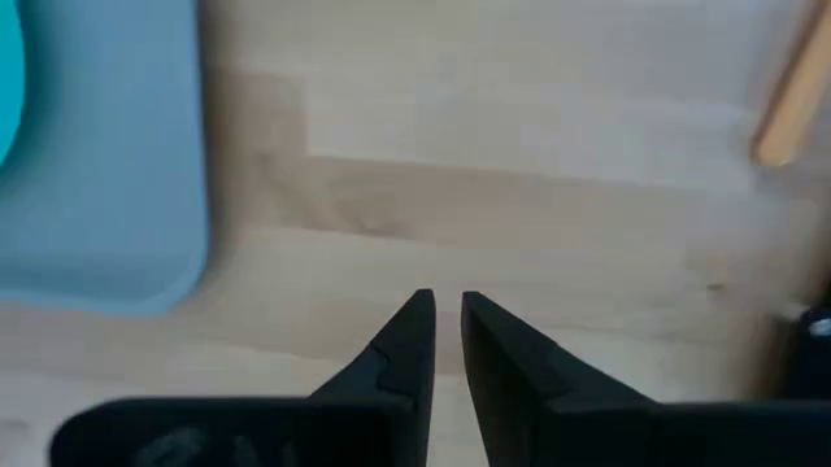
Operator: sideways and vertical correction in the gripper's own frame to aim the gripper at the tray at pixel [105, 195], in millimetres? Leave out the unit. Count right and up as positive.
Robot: (-224, -21)
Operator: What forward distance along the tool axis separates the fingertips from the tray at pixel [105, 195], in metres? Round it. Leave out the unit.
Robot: 0.18
